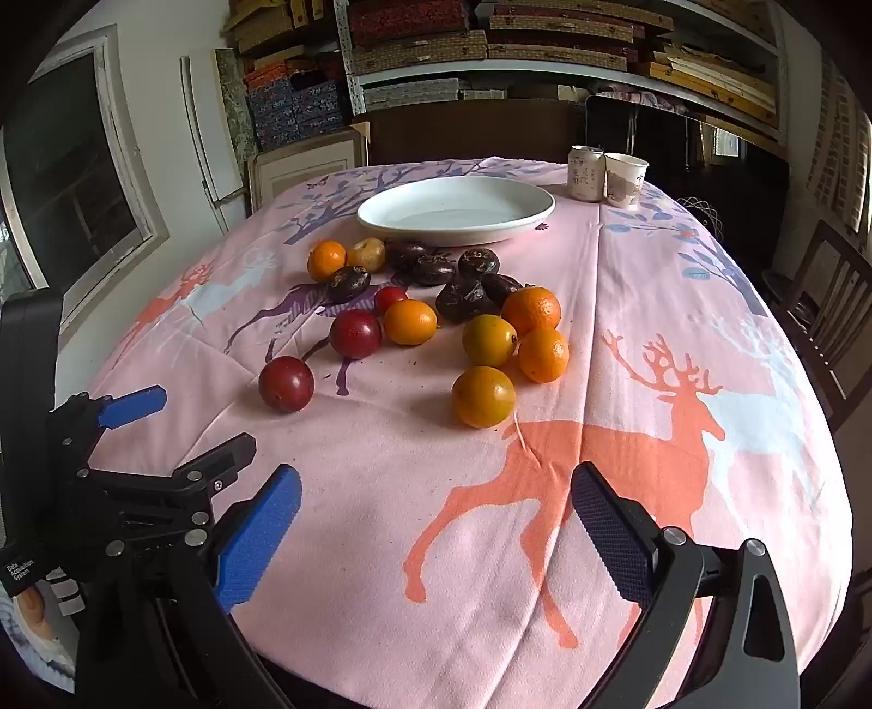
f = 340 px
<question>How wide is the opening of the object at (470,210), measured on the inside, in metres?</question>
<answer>0.242</answer>
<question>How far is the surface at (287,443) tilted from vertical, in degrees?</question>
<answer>90</answer>
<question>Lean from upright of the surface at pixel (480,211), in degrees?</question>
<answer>86</answer>
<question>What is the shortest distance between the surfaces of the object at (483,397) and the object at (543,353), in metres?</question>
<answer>0.028</answer>
